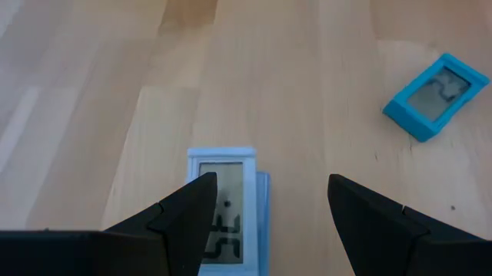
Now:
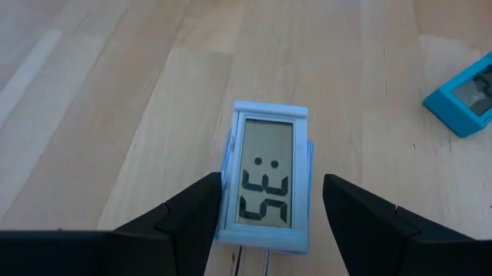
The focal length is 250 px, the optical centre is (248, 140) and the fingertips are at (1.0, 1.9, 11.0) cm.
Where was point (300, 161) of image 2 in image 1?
[249, 198]
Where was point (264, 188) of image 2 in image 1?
[218, 227]
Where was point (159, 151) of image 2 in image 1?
[137, 192]
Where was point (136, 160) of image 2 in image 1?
[117, 203]
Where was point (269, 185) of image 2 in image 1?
[223, 224]
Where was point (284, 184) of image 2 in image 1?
[236, 222]
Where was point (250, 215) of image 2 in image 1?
[208, 255]
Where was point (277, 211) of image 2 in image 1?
[230, 248]
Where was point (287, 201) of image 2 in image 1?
[239, 238]
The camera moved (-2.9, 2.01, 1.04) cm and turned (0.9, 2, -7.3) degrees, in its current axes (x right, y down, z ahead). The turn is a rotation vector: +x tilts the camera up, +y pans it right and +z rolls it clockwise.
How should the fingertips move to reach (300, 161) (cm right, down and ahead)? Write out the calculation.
In image 1: (249, 198)
Lens distortion: small
Without the rotation = (249, 198) rotated by (-0.9, -2, 7.3) degrees = (233, 201)
Disparity in x = 233 - 300 = -67 px
Pixels from centre = 233 - 248 = -15 px
Depth = (focal length * move right - pixels from centre * move ahead) / disparity = (250 * (-2.9) - (-15) * 1.04) / (-67) = (-725 - (-15.6)) / (-67) = -709.4 / (-67) = 10.6 cm
Right of the camera = (x - centre x) * depth / focal length = (300 - 248) * 10.6 / 250 = 2.2 cm
Down from the camera = (y - centre y) * depth / focal length = (161 - 140) * 10.6 / 250 = 0.9 cm
From the fingertips = (right, down, depth) - fingertips = (2.2, 0.9, 10.6) - (1.0, 1.9, 11.0) = (1.2, -1.0, -0.4) cm
Would the fingertips close on that exact spot? maybe
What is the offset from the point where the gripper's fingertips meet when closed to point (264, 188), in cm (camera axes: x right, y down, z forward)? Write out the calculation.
In image 1: (218, 227)
Lens distortion: small
Without the rotation = (218, 227) rotated by (-0.9, -2, 7.3) degrees = (198, 227)
Disparity in x = 198 - 264 = -66 px
Pixels from centre = 198 - 248 = -50 px
Depth = (focal length * move right - pixels from centre * move ahead) / disparity = (250 * (-2.9) - (-50) * 1.04) / (-66) = (-725 - (-52)) / (-66) = -673 / (-66) = 10.2 cm
Right of the camera = (x - centre x) * depth / focal length = (264 - 248) * 10.2 / 250 = 0.7 cm
Down from the camera = (y - centre y) * depth / focal length = (188 - 140) * 10.2 / 250 = 2.0 cm
From the fingertips = (right, down, depth) - fingertips = (0.7, 2.0, 10.2) - (1.0, 1.9, 11.0) = (-0.3, 0.1, -0.8) cm
Would the fingertips close on that exact spot? yes
